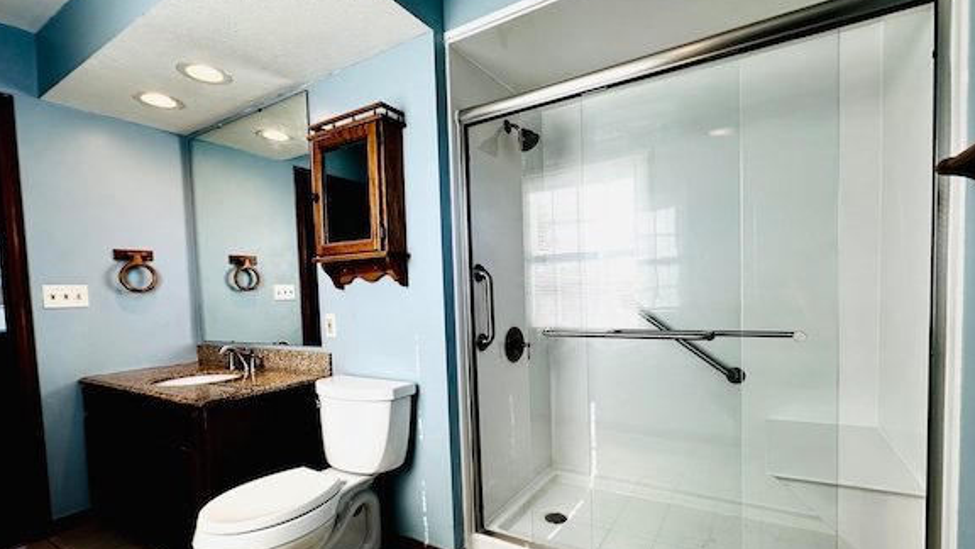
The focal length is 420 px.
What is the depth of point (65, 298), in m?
2.088
